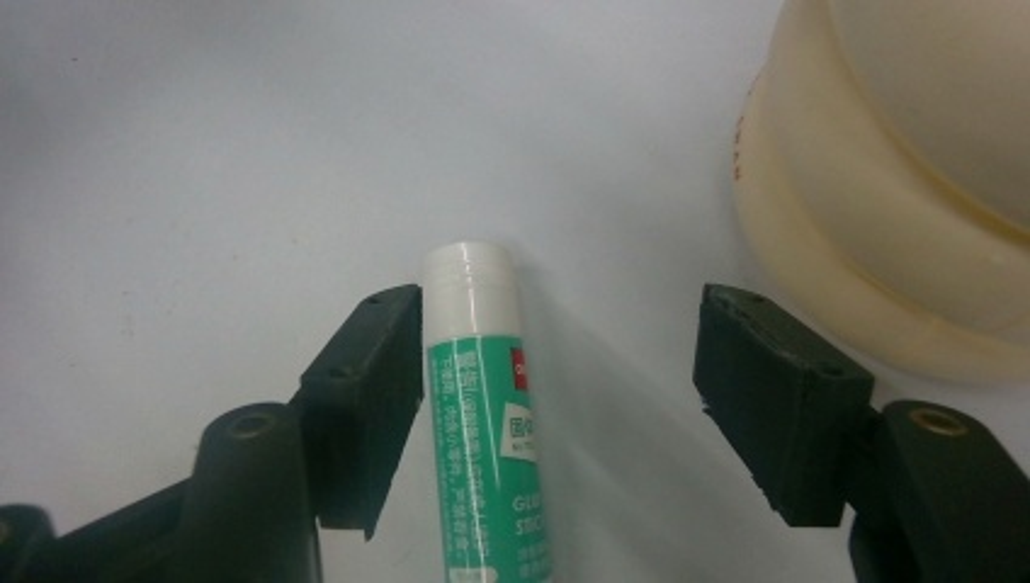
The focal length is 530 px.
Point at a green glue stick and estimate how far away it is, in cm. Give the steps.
Location: (491, 508)
Edge pixels: (433, 419), (530, 410)
Apparent size = sqrt((530 - 433)^2 + (419 - 410)^2) = 97 px
True size: about 2.3 cm
Depth = focal length * true size / apparent size = 530 * 2.3 / 97 = 12.6 cm
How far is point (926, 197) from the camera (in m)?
0.081
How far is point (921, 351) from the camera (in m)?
0.116
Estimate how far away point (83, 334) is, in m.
0.183
